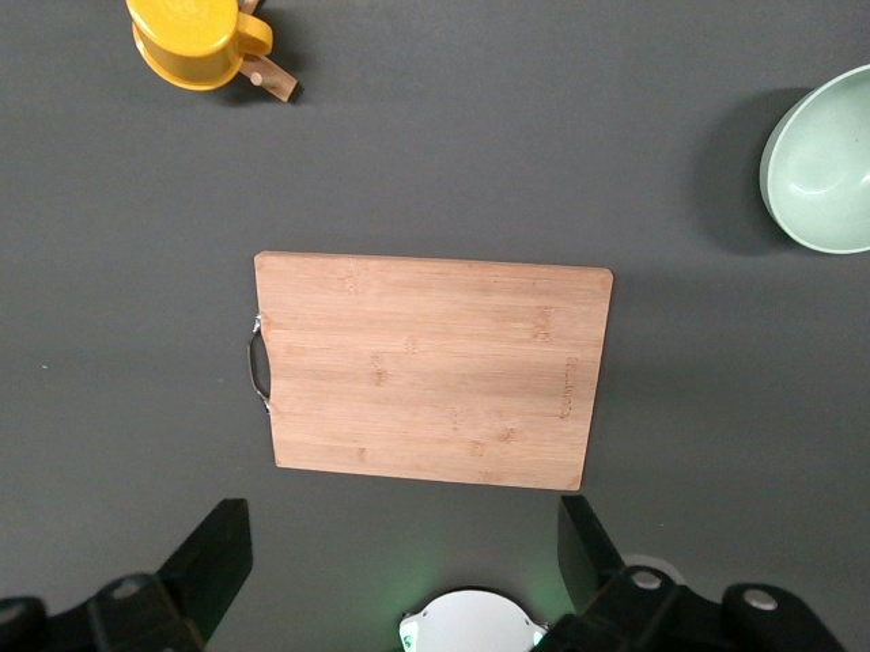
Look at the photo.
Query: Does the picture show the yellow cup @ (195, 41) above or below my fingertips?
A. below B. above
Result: B.
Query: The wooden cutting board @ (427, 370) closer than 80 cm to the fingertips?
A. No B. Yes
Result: B.
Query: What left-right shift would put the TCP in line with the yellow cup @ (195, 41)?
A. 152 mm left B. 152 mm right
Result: A.
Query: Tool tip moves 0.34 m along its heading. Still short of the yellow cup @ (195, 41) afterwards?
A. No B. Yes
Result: A.
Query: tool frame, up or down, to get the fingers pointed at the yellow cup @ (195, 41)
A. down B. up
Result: B.
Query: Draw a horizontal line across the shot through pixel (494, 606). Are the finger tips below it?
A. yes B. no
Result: B.
